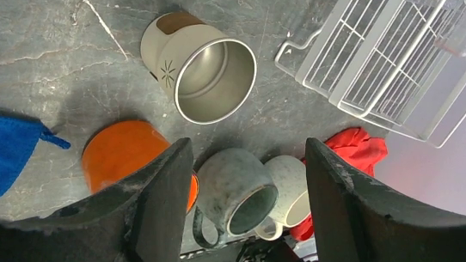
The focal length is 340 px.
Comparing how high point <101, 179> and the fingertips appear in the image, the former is lower.
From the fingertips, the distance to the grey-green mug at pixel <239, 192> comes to 24.8 cm.
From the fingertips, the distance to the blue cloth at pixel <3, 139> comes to 22.6 cm.
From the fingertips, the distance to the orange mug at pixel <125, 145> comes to 18.5 cm.
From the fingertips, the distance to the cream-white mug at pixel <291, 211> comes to 39.4 cm.
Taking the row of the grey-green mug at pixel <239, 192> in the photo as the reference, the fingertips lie above it.
